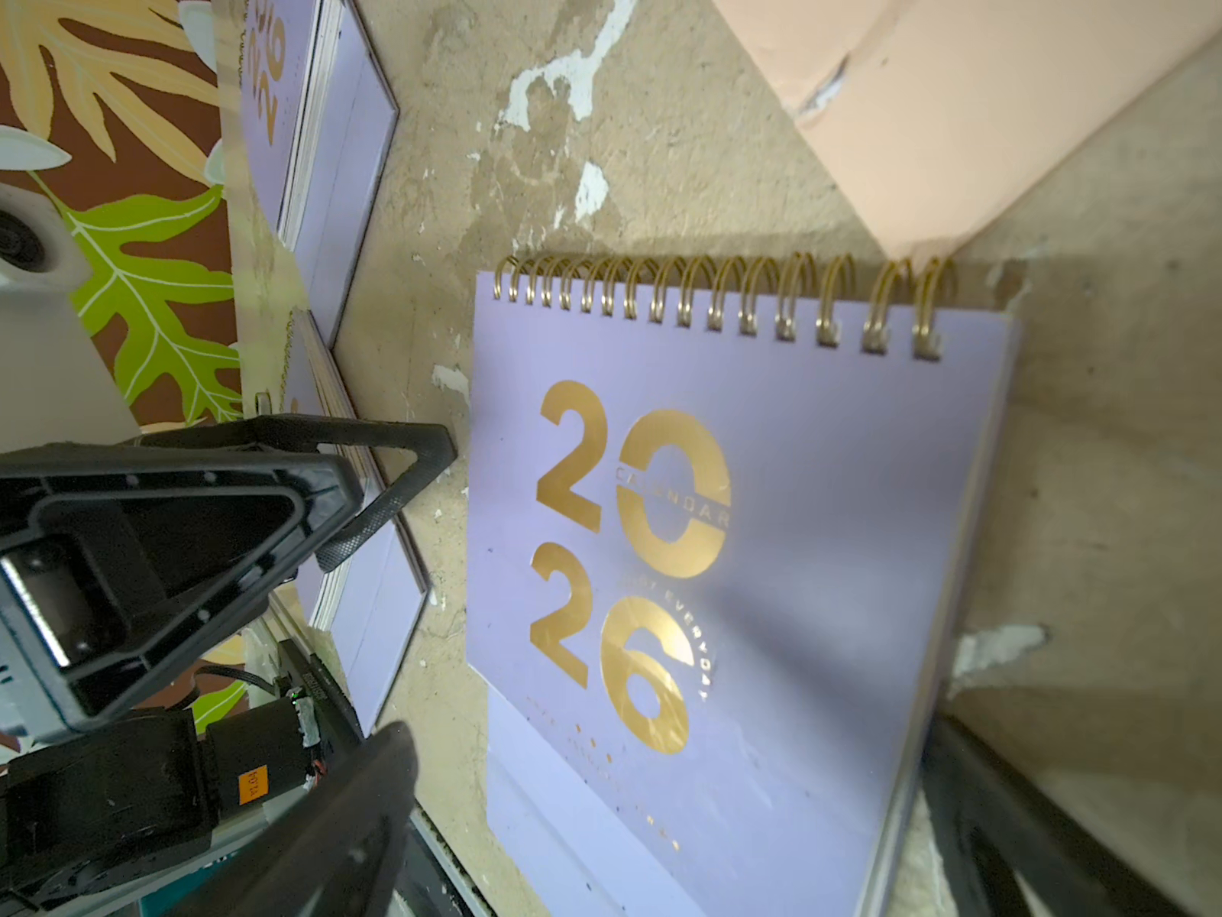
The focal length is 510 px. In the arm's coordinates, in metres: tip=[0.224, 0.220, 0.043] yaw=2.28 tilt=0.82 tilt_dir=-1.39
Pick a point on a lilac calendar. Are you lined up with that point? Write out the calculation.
Lilac calendar: pixel (728, 488)
Where the gripper would land if lowered vertically: (753, 692)
Gap right in the picture ≈ -0.006 m
Gap up in the picture ≈ 0.042 m
Picture right, in the arm's axes = (cos(yaw), sin(yaw)) = (cos(2.28), sin(2.28)) = (-0.651, 0.759)
Picture up, in the arm's axes = (-sin(yaw), cos(yaw)) = (-0.759, -0.651)
Move = gap right × picture right + gap up × picture up = -0.006 × (-0.651, 0.759) + 0.042 × (-0.759, -0.651) = (-0.028, -0.032) m
Target = tip + move = (0.224, 0.220) + (-0.028, -0.032) = (0.196, 0.188) m
Length of the move = √((-0.028)² + (-0.032)²) = 0.043 m
Lined up (within 0.02 m)? 0.043 ≥ 0.02, so no
